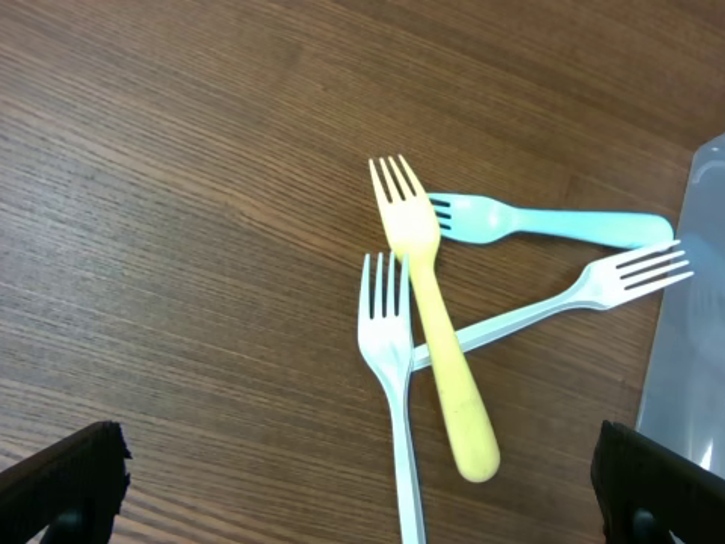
[INFO] the spot at x=189, y=120 depth (from camera): 236 mm
[INFO] the spot at x=598, y=396 distance from viewpoint: 257 mm
[INFO] the spot at x=32, y=147 depth estimate: 218 mm
[INFO] how much farther the spot at x=597, y=222 is than the spot at x=240, y=511: 57 mm
[INFO] the spot at x=240, y=511 to the spot at x=407, y=156 dist: 187 mm
[INFO] Euclidean the spot at x=32, y=147–the spot at x=428, y=114: 192 mm
[INFO] the spot at x=407, y=156 depth: 258 mm
[INFO] distance camera to the spot at x=428, y=114: 265 mm
